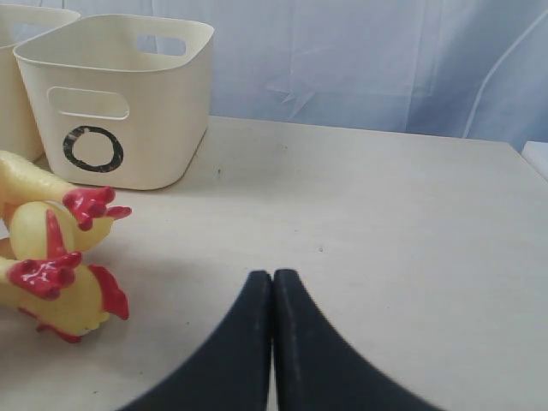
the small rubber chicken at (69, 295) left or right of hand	left
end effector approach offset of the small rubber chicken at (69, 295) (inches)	5.9
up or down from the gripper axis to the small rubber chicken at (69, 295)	down
